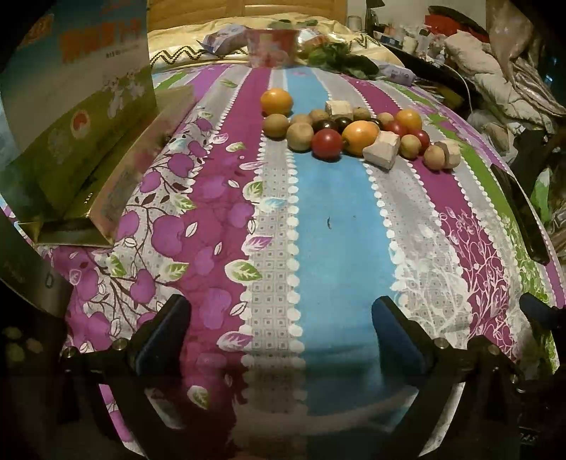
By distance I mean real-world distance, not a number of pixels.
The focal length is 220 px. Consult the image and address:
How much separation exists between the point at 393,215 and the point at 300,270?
8.0 cm

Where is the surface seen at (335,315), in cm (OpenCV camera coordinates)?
(2.6, 3.9, 10.1)

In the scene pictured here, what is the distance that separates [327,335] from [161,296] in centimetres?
8.6

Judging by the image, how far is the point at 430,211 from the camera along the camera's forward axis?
0.480ft

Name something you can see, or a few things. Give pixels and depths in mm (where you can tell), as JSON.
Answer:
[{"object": "red cup", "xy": [272, 46]}, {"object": "orange-yellow fruit", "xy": [360, 136], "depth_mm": 167}, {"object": "red tomato", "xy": [326, 142], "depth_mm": 160}]

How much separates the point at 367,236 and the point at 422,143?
151 mm

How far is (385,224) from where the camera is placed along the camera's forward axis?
135 mm

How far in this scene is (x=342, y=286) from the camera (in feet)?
0.358

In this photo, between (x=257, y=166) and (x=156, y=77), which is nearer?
(x=257, y=166)

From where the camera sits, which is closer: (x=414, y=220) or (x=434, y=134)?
(x=414, y=220)

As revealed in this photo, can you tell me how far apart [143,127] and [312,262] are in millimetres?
180

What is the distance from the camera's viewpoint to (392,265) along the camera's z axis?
11.7 cm

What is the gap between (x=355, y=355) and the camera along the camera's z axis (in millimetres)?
89

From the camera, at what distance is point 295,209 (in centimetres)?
13.7

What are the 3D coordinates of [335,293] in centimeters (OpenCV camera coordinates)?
(2.7, 3.0, 10.7)

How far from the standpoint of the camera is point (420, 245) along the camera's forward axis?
12.6 centimetres

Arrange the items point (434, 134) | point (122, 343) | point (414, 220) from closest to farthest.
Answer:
1. point (122, 343)
2. point (414, 220)
3. point (434, 134)

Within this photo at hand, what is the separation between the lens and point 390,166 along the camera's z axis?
0.161 m
